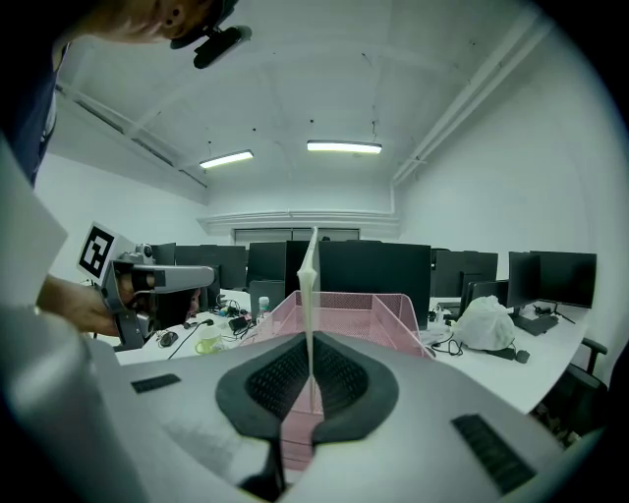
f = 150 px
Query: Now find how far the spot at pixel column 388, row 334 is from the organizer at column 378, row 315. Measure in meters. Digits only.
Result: 0.08
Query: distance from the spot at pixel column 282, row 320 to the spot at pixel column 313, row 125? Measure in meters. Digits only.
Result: 3.00
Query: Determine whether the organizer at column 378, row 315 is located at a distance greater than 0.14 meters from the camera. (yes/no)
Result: yes
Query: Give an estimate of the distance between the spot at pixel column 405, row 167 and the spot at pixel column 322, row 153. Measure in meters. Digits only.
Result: 1.73
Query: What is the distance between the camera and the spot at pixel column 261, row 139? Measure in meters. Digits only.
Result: 2.38
